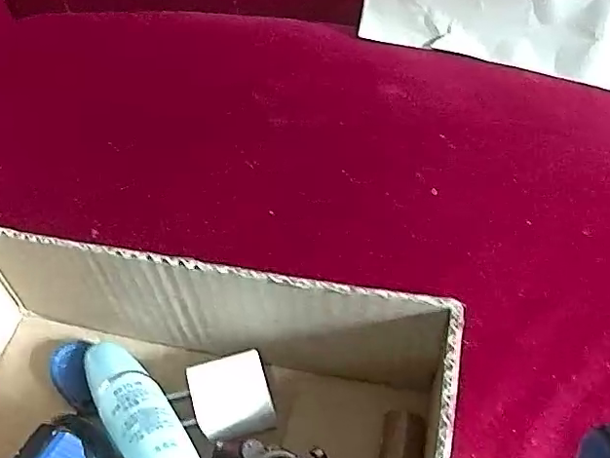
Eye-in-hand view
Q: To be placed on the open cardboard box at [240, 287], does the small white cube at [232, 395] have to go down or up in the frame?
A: up
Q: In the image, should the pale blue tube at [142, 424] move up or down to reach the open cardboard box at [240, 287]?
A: up
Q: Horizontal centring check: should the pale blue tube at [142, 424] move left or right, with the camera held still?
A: right
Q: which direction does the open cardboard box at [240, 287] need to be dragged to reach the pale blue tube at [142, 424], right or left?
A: left
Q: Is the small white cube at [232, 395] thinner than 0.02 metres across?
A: nope
